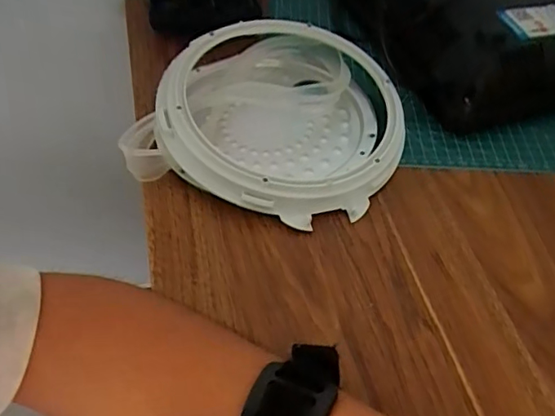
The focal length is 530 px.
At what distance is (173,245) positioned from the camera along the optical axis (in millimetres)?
372

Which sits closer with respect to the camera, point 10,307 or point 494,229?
point 10,307

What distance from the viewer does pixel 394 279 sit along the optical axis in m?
0.354

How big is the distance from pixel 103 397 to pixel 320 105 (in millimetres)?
280

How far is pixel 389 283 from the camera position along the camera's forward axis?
352 millimetres

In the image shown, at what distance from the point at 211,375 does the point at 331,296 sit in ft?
0.416

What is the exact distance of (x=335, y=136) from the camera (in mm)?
437

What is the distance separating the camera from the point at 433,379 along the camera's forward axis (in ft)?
1.033

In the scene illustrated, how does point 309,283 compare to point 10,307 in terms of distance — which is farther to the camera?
point 309,283

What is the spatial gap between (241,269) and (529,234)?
0.213 m

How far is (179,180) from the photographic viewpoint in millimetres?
405

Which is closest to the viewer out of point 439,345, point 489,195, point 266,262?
point 439,345

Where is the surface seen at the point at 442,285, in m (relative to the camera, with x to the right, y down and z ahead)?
(0.110, 0.052, 0.353)

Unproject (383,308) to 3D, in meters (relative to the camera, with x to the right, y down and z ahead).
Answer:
(0.068, 0.065, 0.341)

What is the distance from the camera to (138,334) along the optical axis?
0.265 m

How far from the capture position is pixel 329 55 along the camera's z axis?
0.510 meters

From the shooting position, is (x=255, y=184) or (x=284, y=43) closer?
(x=255, y=184)

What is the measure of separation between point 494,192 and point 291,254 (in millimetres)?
169

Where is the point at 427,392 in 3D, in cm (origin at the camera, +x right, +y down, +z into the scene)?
(8.8, 10.8, 31.0)

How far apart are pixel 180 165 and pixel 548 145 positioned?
305mm

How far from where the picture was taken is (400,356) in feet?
1.062

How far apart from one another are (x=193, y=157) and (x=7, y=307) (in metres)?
0.173

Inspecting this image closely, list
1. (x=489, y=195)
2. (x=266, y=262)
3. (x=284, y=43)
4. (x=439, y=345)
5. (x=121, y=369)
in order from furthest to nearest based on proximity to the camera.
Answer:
(x=284, y=43) > (x=489, y=195) > (x=266, y=262) > (x=439, y=345) > (x=121, y=369)
